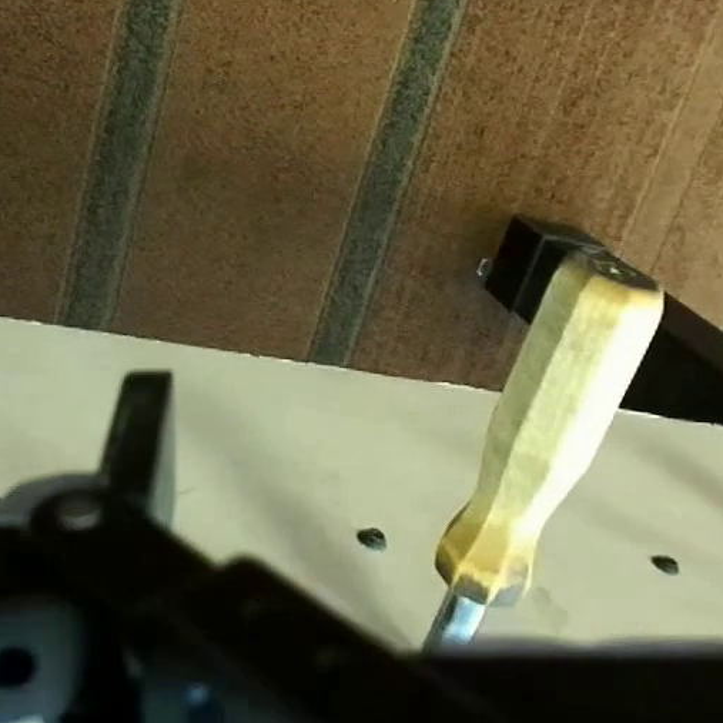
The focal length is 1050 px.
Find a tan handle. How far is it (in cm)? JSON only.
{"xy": [593, 328], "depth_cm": 32.3}
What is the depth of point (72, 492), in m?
0.12
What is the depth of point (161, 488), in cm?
14.0
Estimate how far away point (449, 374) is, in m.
1.37
